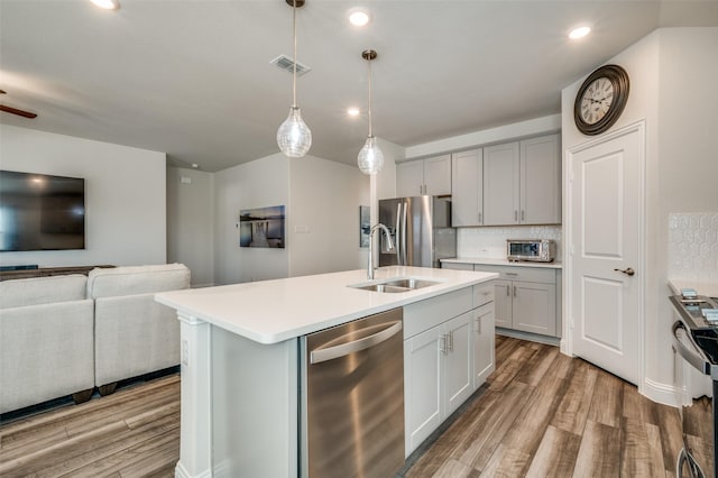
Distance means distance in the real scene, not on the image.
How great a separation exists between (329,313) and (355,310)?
0.11 meters

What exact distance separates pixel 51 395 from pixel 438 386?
2.59 meters

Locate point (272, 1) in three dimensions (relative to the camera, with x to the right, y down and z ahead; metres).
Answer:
(-0.52, -1.41, 1.87)

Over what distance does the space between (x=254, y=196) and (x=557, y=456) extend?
5.49 meters

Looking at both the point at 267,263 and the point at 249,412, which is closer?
the point at 249,412

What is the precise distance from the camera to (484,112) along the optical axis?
3562 mm

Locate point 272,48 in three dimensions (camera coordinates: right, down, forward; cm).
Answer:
(-65, -141, 233)

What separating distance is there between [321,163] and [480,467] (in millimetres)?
4852

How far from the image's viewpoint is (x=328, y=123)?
12.7 feet

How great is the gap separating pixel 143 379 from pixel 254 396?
203 centimetres

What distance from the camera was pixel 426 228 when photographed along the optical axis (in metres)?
4.00

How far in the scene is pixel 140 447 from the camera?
70.7 inches

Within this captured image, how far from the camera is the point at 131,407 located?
2.19m

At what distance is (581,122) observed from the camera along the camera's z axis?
2.80m

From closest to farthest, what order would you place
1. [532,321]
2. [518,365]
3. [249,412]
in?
[249,412], [518,365], [532,321]

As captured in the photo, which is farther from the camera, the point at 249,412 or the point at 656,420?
the point at 656,420

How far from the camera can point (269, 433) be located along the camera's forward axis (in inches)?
45.8

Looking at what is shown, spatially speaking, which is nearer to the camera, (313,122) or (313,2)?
(313,2)

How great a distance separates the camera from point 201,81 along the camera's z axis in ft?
9.29

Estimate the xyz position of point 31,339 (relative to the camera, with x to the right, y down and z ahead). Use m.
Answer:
(-2.15, 0.66, 2.06)

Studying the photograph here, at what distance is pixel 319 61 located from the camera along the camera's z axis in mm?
2498

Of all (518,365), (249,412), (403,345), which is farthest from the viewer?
(518,365)

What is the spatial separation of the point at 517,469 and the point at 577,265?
2030mm
